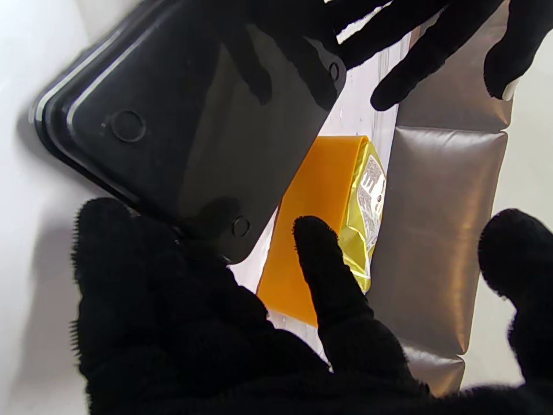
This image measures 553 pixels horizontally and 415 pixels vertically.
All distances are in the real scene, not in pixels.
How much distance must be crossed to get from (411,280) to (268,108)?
0.49 metres

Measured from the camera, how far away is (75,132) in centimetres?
9.0

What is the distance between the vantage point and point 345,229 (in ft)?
0.78

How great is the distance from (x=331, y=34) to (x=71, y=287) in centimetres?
19.2

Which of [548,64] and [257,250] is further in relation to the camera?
[548,64]

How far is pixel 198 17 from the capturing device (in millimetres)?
108

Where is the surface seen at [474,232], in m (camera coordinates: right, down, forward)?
(0.330, 0.042, 0.495)

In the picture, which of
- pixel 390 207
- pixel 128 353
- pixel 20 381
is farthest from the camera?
pixel 390 207

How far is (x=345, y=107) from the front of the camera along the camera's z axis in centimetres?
38.2

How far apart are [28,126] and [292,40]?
4.84 inches

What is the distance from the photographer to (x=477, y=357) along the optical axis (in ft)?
1.52

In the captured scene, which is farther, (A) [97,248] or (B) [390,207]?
(B) [390,207]

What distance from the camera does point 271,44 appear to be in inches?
5.66

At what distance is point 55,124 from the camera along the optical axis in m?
0.09

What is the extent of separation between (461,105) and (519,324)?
598 mm

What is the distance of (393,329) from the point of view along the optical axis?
541 mm

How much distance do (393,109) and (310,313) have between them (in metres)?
0.47

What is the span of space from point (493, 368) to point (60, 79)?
0.60 m

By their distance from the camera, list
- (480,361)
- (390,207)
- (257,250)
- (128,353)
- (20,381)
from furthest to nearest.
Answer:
(390,207)
(480,361)
(257,250)
(20,381)
(128,353)

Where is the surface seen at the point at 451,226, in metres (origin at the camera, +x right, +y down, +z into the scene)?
(0.302, 0.033, 0.516)

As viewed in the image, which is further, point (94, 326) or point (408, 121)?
point (408, 121)

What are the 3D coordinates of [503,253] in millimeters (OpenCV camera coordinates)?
(56, 11, 72)

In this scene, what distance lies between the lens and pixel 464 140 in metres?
0.53
